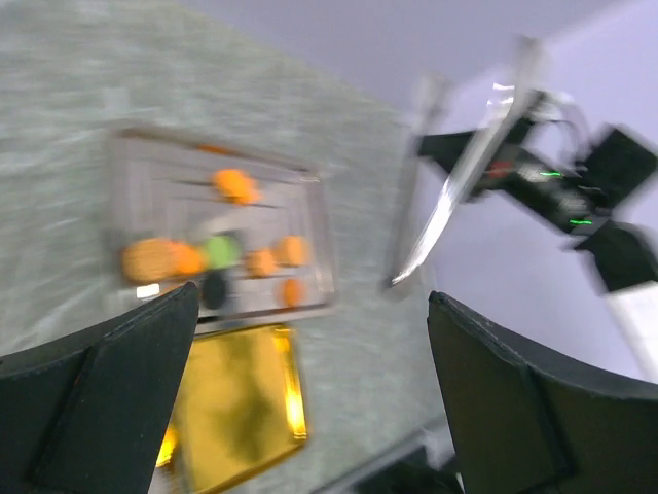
Prompt: camera to the cookies at (234,185) distance pls
Report lengths in centimeters. Answer in JSON.
Response: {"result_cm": 55.6}

Prompt: I'm wondering how far the cookies at (234,185) is from the point at (242,22). Report lengths in centimeters. Answer in JSON.
Response: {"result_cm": 28.4}

Prompt: I'd like the distance from the camera to the point at (479,344). Report lengths in centimeters. Answer in JSON.
Response: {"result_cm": 9.8}

Prompt: Camera-to-point at (242,22) range (centimeters)? Answer in JSON.
Response: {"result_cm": 63.4}

Prompt: Measure how much further back the point at (175,263) is relative to the point at (68,378). Report lengths in centimeters. Answer in JSON.
Response: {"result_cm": 38.8}

Prompt: Relative to the camera, is the point at (28,138) farther off than the point at (344,186)? Answer in JSON.
Response: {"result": false}

Prompt: If I'm looking through this camera, how far away is the point at (64,69) (centimeters)? Answer in JSON.
Response: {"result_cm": 44.2}

